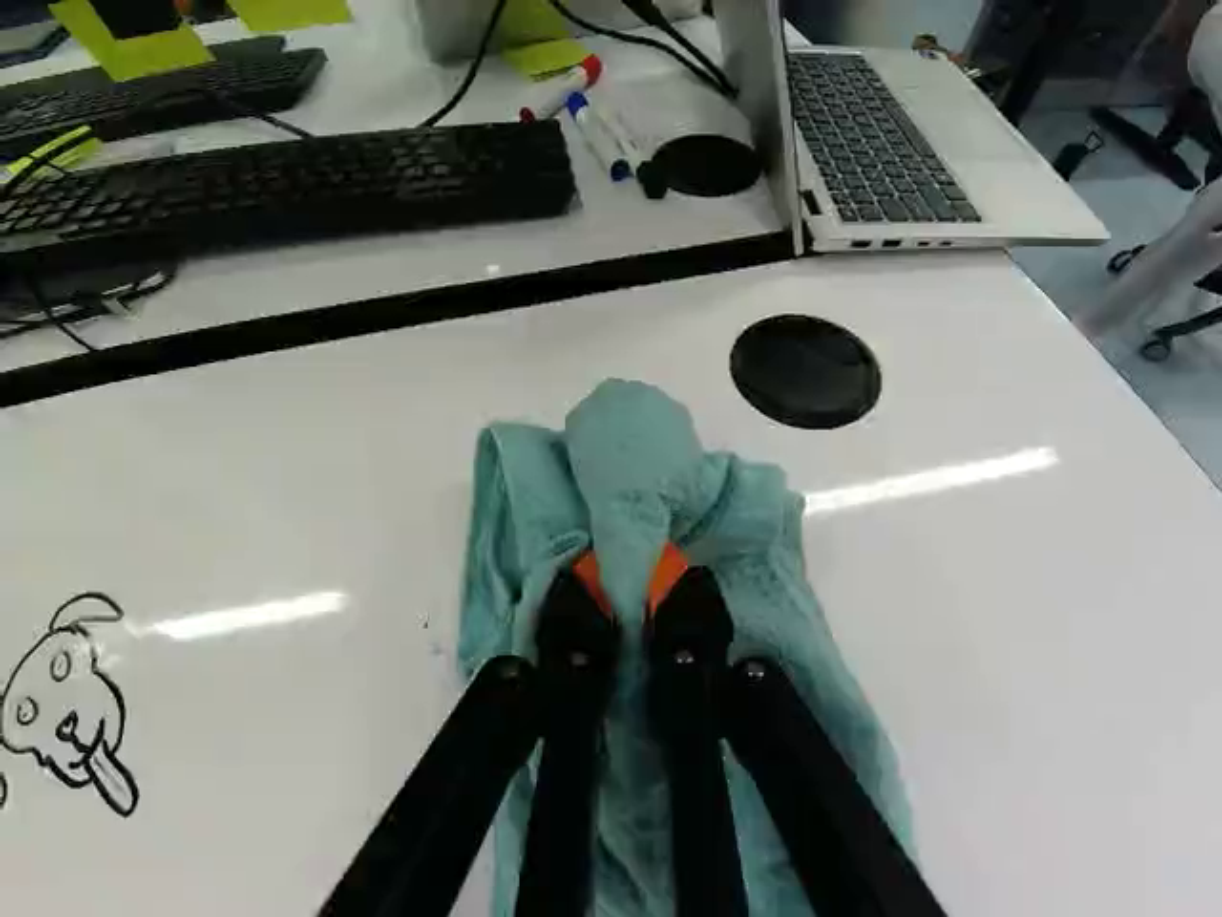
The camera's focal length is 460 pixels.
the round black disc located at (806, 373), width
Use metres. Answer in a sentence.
The span of the round black disc located at (806, 373) from edge to edge is 0.091 m.

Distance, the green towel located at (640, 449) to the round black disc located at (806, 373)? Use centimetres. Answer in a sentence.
The vector from the green towel located at (640, 449) to the round black disc located at (806, 373) has a length of 15.8 cm.

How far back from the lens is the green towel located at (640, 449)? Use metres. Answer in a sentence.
The green towel located at (640, 449) has a depth from the camera of 0.169 m.

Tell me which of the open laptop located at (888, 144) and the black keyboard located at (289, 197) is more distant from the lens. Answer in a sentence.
Given the open laptop located at (888, 144) and the black keyboard located at (289, 197), the farther one from the lens is the open laptop.

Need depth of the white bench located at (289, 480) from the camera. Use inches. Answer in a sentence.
The camera is separated from the white bench located at (289, 480) by 9.6 in.

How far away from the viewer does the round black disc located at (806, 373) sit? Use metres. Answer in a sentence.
The camera is separated from the round black disc located at (806, 373) by 0.276 m.

